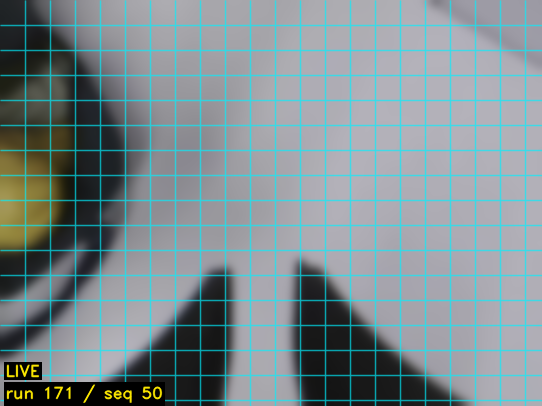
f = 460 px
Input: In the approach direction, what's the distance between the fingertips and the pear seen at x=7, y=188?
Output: approx. 130 mm
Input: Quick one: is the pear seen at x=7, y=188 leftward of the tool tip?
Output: yes
